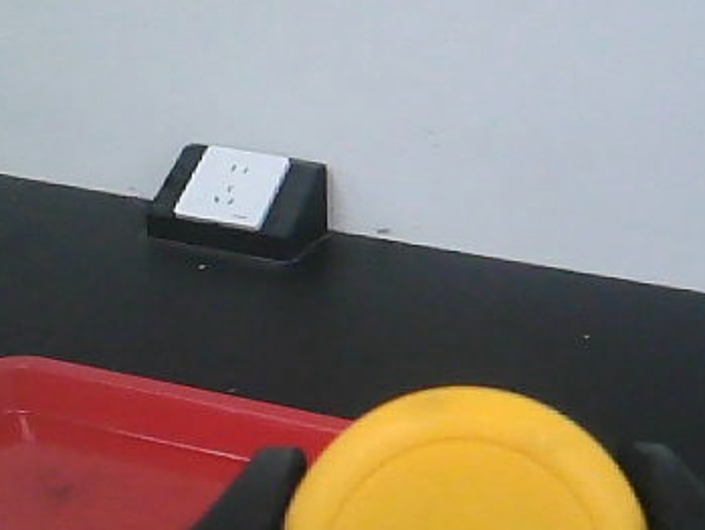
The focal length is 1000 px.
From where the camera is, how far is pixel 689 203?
851 mm

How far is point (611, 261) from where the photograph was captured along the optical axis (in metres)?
0.899

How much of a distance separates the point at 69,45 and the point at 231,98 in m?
0.178

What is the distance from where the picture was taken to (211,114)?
1.001 metres

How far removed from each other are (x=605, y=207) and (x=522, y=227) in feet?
0.265

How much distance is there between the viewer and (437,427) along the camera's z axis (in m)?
0.103

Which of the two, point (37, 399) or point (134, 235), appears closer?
point (37, 399)

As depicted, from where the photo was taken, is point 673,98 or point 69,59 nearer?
point 673,98

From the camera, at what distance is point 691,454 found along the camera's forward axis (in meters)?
0.645

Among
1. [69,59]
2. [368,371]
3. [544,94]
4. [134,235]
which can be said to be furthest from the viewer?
[69,59]

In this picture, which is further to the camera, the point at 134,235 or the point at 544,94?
the point at 134,235

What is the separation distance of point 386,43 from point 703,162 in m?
0.300

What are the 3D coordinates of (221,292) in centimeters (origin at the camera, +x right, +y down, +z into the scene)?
(-11.1, 2.3, 86.3)

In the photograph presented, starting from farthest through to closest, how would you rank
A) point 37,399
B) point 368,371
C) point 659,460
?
point 368,371, point 37,399, point 659,460

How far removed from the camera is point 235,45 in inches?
37.85

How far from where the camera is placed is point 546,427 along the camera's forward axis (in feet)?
0.330

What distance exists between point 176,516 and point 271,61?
0.501m

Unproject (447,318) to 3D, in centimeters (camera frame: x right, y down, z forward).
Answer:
(7.8, 4.5, 82.0)

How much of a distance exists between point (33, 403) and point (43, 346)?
10.0 cm

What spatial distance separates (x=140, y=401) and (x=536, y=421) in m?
0.577

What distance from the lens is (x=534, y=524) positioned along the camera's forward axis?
0.093m

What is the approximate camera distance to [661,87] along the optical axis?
823mm

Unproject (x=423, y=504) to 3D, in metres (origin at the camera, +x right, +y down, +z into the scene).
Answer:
(0.007, 0.023, 0.096)
